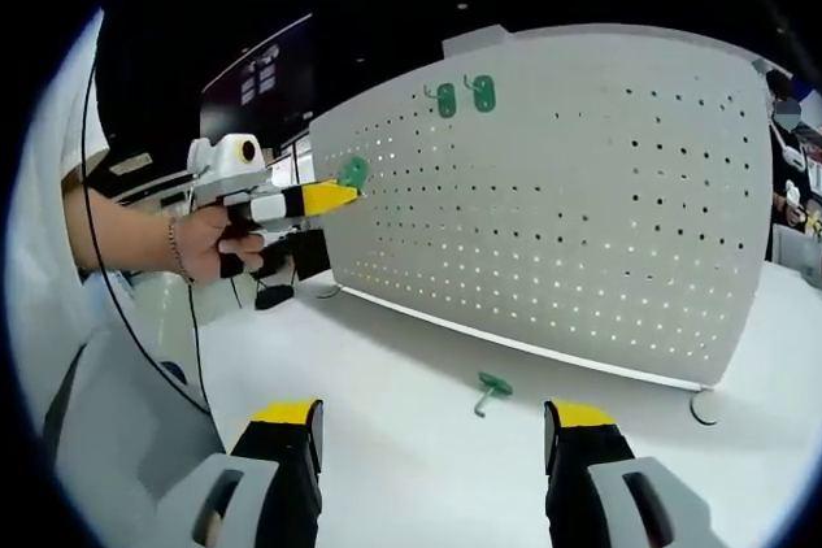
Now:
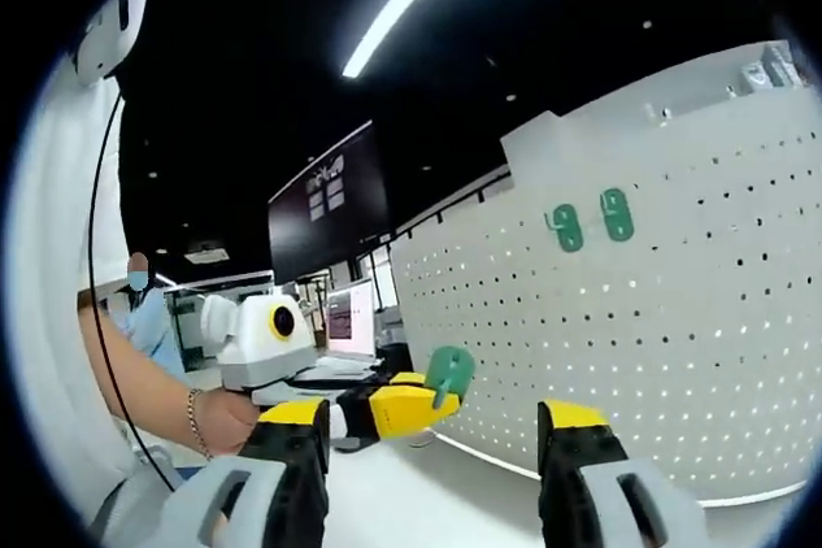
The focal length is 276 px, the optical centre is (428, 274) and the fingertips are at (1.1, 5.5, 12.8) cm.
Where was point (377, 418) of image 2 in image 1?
[305, 199]
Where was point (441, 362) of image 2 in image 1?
[347, 168]
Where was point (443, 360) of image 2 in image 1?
[349, 167]
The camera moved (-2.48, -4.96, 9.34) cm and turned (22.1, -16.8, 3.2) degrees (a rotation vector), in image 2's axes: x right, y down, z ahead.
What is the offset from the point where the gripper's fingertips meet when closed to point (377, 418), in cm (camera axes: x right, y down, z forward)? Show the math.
Same point in image 1: (305, 199)
Lens distortion: too large to triangulate
Estimated depth: about 13.3 cm
Right of the camera: about -2.8 cm
Down from the camera: about 7.8 cm
Offset = (right, down, depth) - fingertips = (-2.8, 7.8, 13.3) - (1.1, 5.5, 12.8) = (-3.9, 2.3, 0.5) cm
Would closing now pinch that exact spot? no
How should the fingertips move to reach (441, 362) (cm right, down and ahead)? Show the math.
Same point in image 1: (347, 168)
Lens distortion: too large to triangulate
Estimated depth: about 15.0 cm
Right of the camera: about 0.7 cm
Down from the camera: about 5.0 cm
Offset = (right, down, depth) - fingertips = (0.7, 5.0, 15.0) - (1.1, 5.5, 12.8) = (-0.4, -0.5, 2.2) cm
Would closing now pinch that exact spot? no
